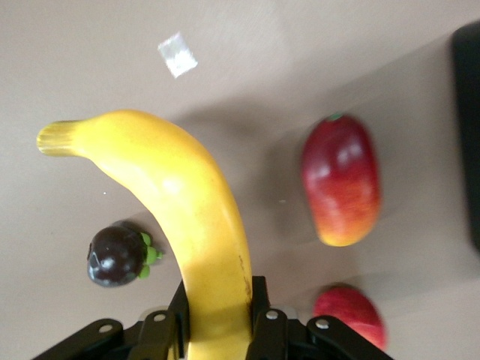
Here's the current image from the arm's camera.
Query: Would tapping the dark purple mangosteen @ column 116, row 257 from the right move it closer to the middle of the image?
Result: No
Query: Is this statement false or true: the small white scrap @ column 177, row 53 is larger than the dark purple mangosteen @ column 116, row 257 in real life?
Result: False
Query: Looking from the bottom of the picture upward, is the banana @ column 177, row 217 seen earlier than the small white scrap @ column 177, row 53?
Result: Yes
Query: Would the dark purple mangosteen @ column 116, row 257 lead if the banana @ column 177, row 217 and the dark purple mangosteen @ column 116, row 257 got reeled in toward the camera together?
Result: No
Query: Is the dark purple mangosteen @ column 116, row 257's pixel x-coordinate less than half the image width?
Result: Yes
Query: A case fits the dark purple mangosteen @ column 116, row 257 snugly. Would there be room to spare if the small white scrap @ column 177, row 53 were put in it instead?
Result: Yes
